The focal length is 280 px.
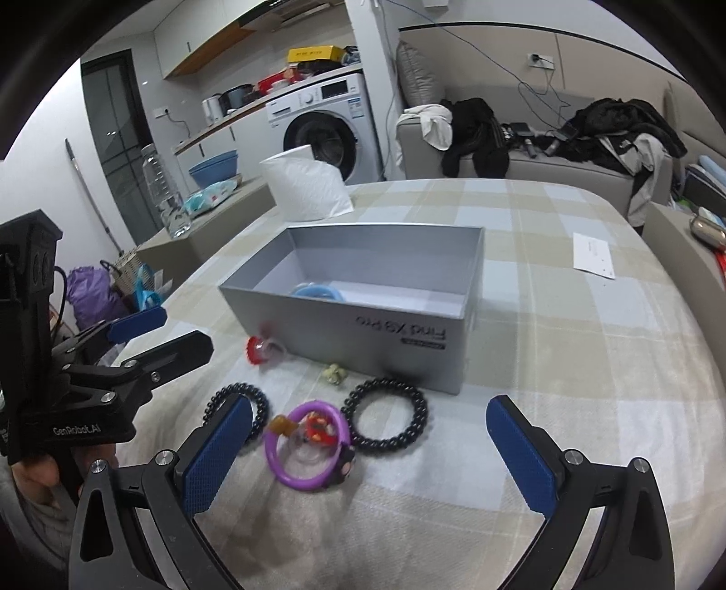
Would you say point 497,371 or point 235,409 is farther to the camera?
point 497,371

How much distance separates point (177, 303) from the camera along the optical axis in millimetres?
330

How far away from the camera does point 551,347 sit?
168 mm

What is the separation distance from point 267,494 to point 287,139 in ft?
5.372

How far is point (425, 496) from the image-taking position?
0.119 metres

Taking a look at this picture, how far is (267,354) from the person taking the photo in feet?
0.679

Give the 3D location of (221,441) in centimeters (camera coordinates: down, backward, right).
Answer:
(4.2, -7.7, -5.0)

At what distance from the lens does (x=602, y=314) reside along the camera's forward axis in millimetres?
174

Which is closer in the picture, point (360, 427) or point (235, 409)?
point (235, 409)

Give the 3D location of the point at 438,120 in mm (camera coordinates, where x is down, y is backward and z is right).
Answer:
(-791, -914, 272)

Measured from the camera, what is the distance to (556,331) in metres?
0.176

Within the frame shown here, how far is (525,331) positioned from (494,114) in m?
1.461

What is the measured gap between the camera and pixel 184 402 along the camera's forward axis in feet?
0.637

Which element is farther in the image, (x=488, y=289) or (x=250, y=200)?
(x=250, y=200)

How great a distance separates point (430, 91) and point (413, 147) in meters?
0.453

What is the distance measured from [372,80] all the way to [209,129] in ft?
4.093

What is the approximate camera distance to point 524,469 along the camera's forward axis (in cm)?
7.0
